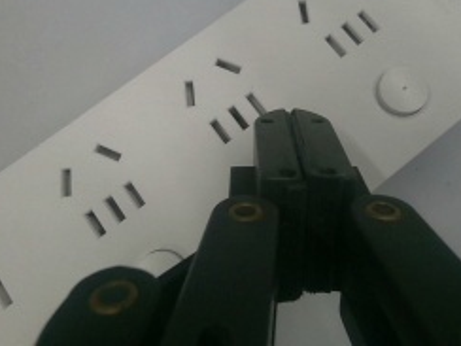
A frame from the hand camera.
1. Is less or more of the round button at pixel [403, 91] found on the photo's left half than on its right half?
Less
2. Suppose two copies of the strip slid sideways at the same speed in opposite directions. Which way, right or left, is the one that exits the photo last going?
Right
3. Someone faces the lens and wants the strip. Starting from the round button at pixel [403, 91], which way should they reach, their left or right?
Right
